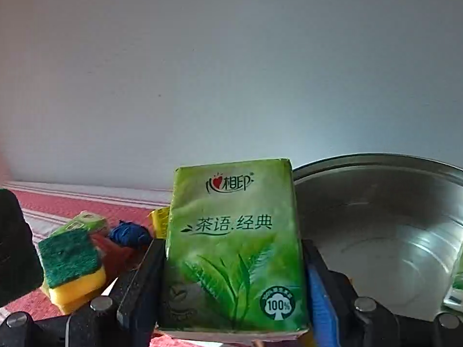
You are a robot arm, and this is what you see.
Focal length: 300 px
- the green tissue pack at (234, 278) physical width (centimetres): 5
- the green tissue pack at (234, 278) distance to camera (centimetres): 10
